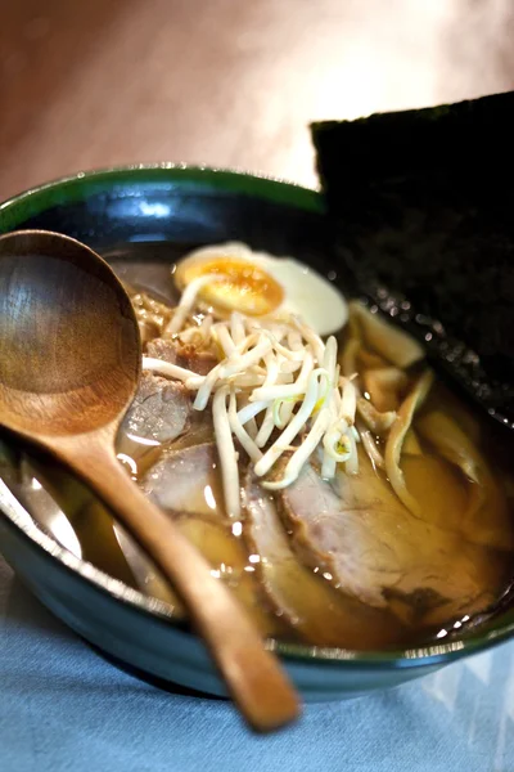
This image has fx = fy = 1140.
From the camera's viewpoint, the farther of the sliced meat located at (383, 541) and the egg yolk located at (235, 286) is the egg yolk.
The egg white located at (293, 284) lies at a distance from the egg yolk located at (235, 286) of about 0.020 m.
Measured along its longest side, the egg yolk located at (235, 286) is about 0.035 m.
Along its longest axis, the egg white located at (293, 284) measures 0.052 m.
